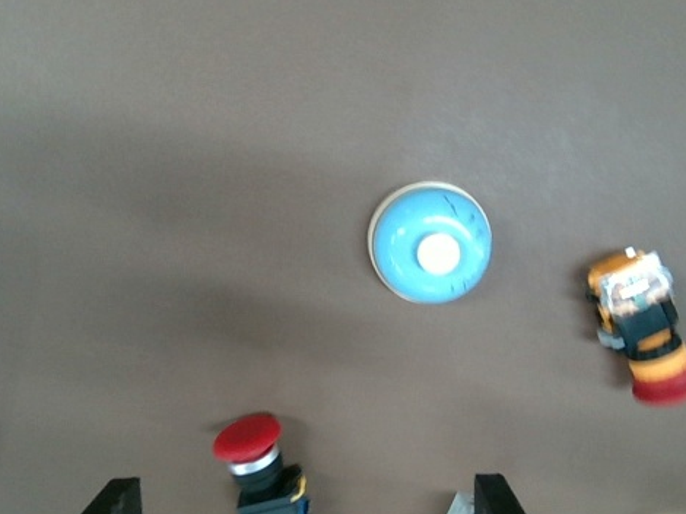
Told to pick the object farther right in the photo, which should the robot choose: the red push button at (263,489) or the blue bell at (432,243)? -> the blue bell
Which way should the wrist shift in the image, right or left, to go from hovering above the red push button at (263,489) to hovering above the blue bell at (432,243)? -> right
